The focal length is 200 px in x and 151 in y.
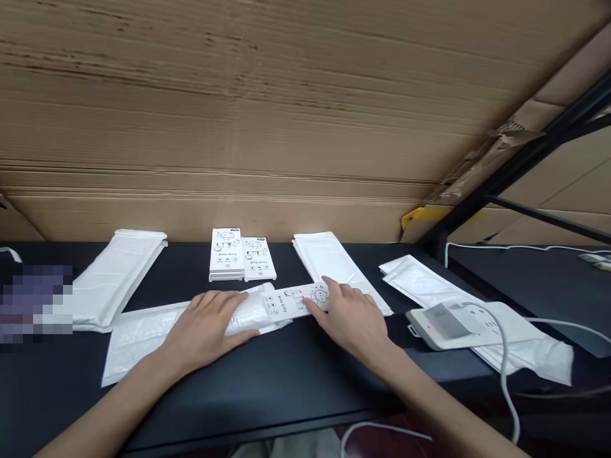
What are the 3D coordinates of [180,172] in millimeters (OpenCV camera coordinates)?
(-240, -145, 332)

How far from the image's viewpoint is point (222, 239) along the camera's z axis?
416mm

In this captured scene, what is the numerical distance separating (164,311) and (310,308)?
24.0 centimetres

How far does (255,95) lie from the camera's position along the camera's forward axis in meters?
0.287

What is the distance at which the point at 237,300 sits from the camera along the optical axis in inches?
11.39

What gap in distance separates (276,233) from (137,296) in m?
0.345

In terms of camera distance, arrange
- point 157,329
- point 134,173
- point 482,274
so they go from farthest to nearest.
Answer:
point 482,274 > point 134,173 > point 157,329

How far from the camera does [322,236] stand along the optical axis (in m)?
0.532

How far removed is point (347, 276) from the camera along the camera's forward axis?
0.447 m

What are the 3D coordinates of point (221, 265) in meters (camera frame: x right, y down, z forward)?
(-0.163, 0.094, 0.355)

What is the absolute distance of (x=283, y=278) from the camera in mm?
505

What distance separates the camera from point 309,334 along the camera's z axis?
338 millimetres

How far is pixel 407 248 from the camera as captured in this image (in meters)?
0.706

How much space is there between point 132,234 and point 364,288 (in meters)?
0.514

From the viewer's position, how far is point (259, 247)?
18.37 inches

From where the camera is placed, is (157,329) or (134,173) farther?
(134,173)

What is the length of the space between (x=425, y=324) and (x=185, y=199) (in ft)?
1.780

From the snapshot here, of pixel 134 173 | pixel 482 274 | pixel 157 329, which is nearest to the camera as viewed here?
pixel 157 329

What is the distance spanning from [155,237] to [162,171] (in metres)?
0.191

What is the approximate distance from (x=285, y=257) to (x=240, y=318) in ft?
0.860

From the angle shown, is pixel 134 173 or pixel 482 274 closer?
pixel 134 173

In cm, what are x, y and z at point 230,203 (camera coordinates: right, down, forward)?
(-16.9, -7.4, 41.4)
